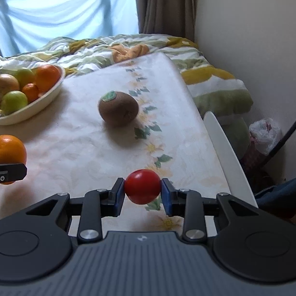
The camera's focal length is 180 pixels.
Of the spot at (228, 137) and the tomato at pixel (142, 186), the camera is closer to the tomato at pixel (142, 186).
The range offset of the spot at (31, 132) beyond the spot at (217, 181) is 0.062 m.
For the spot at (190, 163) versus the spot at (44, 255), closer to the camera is the spot at (44, 255).
